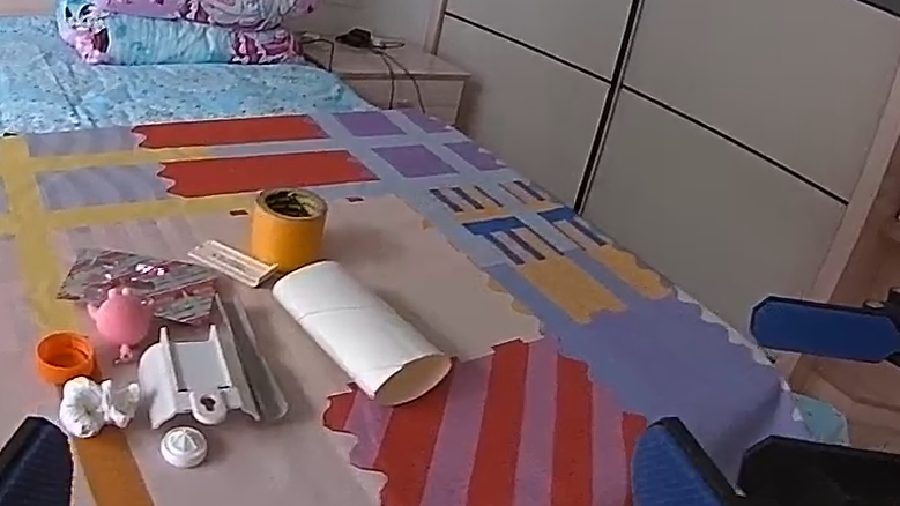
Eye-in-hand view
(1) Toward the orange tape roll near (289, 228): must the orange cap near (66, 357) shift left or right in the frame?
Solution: Right.
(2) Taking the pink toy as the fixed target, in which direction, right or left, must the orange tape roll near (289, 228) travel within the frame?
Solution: Left.
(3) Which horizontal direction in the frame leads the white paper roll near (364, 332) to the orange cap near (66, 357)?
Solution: Left.
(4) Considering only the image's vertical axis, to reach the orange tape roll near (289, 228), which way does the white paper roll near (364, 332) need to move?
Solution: Up.
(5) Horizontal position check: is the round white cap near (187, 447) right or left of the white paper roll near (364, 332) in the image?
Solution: Left.
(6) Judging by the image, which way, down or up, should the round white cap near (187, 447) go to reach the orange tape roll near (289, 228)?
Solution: Up.
